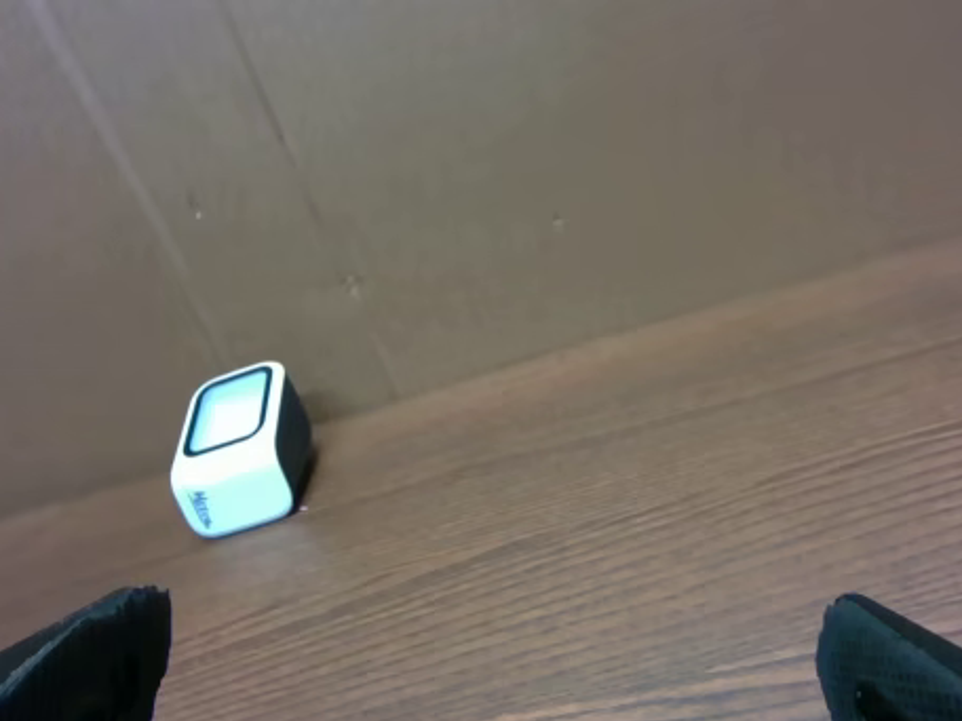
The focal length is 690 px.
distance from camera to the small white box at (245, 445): 52 cm
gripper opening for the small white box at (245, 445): 11 cm
